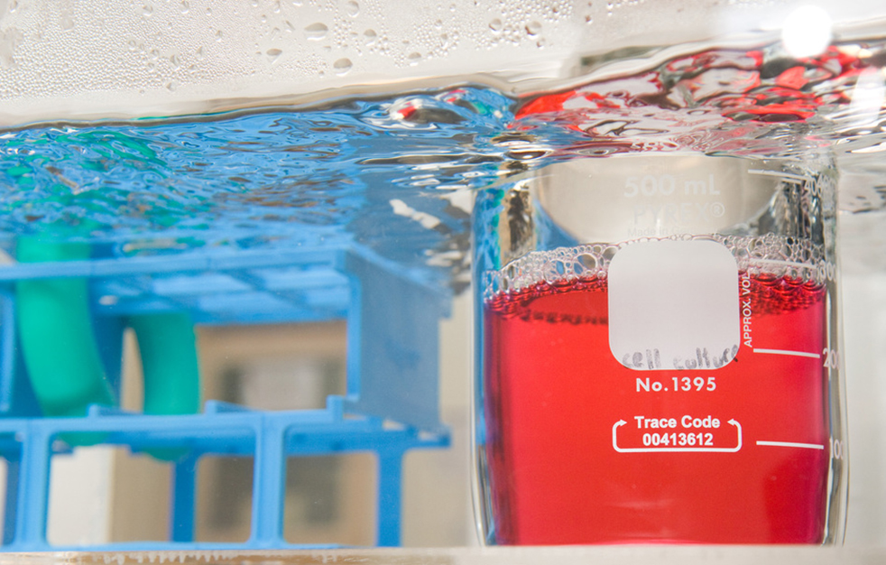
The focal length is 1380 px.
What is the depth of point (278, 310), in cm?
47.0
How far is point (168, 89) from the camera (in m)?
0.32
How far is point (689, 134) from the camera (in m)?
0.33
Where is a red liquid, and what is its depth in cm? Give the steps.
Location: (646, 478)
Opposite edges: (486, 419), (827, 435)
Apparent span = √((827 − 486)² + (435 − 419)²) = 341 px
Actual span ≈ 8.1 cm
Distance from the camera = focal length × actual span ÷ apparent span = 1380 × 8.1 ÷ 341 = 32.8 cm
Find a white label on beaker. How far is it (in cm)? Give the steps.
Location: (674, 305)
Opposite edges: (609, 282), (740, 329)
Apparent span = √((740 − 609)² + (329 − 282)²) = 139 px
Actual span ≈ 3.3 cm
Distance from the camera = focal length × actual span ÷ apparent span = 1380 × 3.3 ÷ 139 = 32.8 cm
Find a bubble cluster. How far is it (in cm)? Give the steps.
Location: (599, 258)
Opposite edges: (485, 274), (824, 255)
Apparent span = √((824 − 485)² + (274 − 255)²) = 340 px
Actual span ≈ 8.2 cm
Distance from the camera = focal length × actual span ÷ apparent span = 1380 × 8.2 ÷ 340 = 33.3 cm
